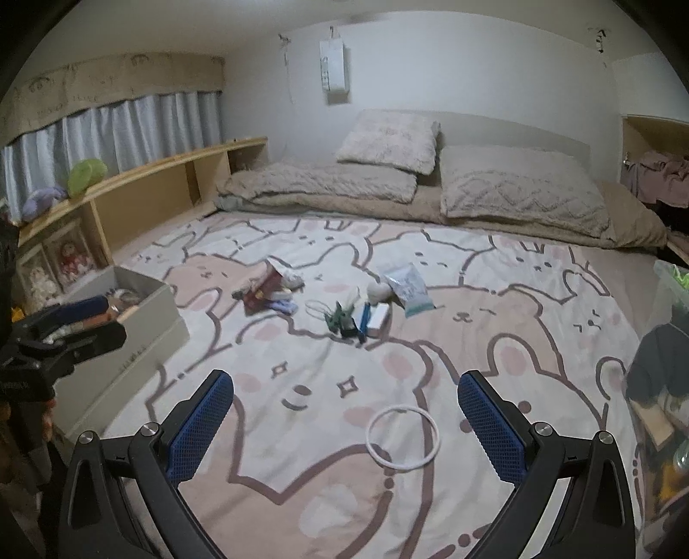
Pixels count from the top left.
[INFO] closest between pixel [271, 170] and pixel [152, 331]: Pixel [152, 331]
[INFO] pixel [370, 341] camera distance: 15.5 in
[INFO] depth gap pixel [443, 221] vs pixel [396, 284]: 13.7 in
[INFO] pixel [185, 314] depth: 19.0 in
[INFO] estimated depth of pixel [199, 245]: 30.2 in
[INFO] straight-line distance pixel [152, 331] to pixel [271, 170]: 32.7 in
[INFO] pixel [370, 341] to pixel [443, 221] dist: 23.3 in
